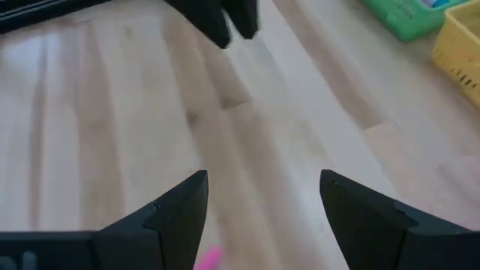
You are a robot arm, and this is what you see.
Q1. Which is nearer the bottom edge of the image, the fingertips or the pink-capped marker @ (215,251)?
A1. the pink-capped marker @ (215,251)

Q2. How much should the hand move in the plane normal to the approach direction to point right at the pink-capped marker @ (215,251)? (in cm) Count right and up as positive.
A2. (-3.3, -11.7)

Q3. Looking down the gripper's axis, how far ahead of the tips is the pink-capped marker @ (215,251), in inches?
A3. 2.8

